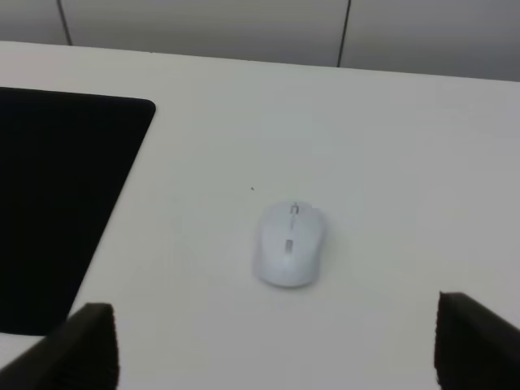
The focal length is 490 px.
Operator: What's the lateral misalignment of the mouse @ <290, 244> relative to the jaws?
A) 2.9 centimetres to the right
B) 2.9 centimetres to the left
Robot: A
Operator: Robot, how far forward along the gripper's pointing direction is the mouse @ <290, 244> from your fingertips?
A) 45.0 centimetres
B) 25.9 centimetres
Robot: B
